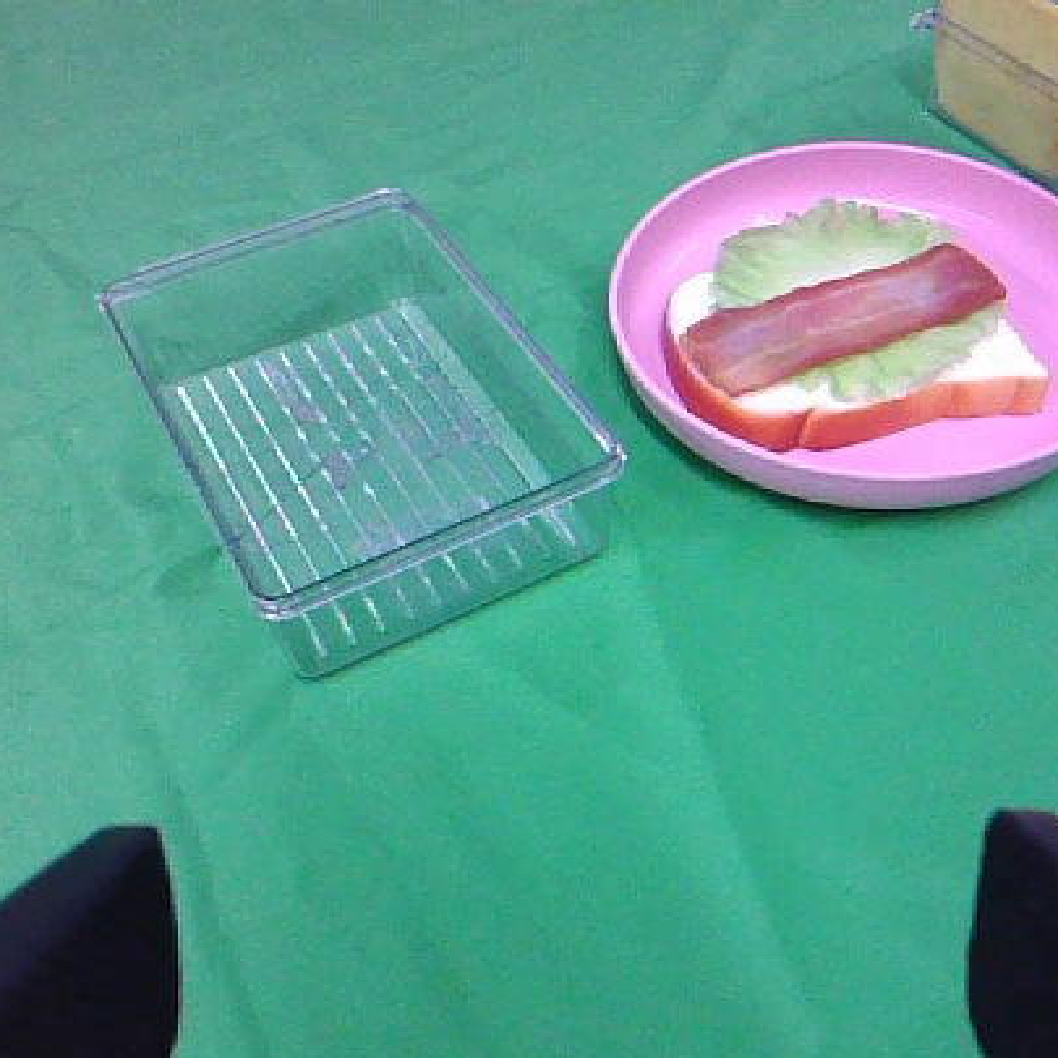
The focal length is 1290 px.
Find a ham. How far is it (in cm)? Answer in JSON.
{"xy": [751, 346], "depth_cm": 49.7}
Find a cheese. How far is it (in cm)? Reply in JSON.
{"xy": [1007, 90], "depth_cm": 60.4}
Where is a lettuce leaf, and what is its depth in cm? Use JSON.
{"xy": [845, 236], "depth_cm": 54.4}
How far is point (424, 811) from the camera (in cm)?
40.4
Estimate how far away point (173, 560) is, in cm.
47.6
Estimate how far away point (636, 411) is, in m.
0.519
